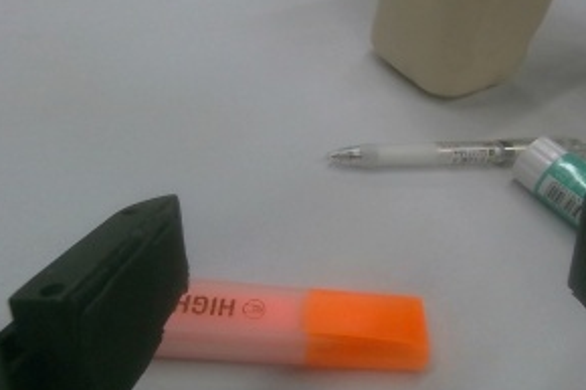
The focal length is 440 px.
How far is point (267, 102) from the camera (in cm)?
24.5
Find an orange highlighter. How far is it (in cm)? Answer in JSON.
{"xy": [316, 328], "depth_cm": 13.9}
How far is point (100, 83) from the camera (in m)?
0.239
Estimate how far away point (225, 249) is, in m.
0.173
